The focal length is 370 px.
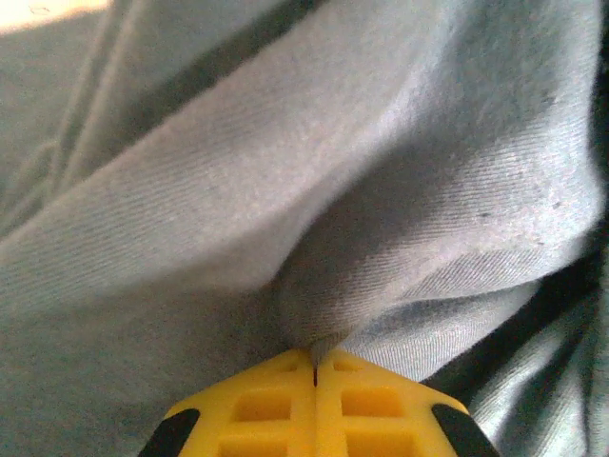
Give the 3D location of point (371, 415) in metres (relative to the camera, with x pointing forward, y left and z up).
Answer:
(0.073, -0.013, -0.037)

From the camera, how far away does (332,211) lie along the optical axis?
0.088m

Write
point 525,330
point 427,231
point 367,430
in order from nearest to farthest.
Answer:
1. point 367,430
2. point 427,231
3. point 525,330

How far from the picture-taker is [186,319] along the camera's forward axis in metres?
0.093

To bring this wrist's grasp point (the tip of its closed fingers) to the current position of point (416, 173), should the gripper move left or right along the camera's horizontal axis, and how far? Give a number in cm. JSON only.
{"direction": "right", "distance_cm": 2.2}

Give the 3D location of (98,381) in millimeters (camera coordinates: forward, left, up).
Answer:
(95, 54, -40)

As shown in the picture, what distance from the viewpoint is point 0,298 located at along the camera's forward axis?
0.074 meters

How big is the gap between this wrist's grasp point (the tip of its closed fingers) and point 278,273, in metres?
0.025

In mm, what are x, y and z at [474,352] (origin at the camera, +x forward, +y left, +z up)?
(107, -48, -36)

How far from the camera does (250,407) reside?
0.072 metres

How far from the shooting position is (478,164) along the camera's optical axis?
7.7 centimetres

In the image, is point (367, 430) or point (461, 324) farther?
point (461, 324)

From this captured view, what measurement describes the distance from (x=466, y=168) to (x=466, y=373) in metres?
0.061

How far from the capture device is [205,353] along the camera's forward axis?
0.318ft

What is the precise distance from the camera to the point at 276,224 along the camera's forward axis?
83 millimetres

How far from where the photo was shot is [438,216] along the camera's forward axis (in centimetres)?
7.9

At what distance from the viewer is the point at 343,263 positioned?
0.084 m

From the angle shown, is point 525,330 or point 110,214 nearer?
point 110,214

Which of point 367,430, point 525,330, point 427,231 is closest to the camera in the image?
point 367,430

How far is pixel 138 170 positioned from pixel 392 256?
5.4 cm

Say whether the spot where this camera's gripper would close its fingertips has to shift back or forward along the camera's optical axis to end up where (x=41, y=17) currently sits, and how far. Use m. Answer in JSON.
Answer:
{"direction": "forward", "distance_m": 0.038}

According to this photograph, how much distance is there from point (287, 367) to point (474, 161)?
0.059m

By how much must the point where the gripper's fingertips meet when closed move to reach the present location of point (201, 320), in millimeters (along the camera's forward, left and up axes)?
(1, 29, 11)

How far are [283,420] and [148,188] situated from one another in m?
0.050

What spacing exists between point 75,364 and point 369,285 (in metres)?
0.076

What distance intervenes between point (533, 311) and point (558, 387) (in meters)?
0.020

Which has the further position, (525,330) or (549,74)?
(525,330)
